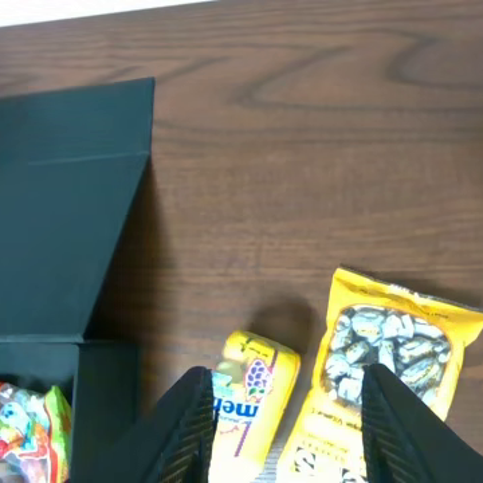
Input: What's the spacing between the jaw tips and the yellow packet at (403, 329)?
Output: around 22.4cm
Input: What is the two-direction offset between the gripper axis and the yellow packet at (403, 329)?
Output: right by 8.3cm; down by 11.0cm
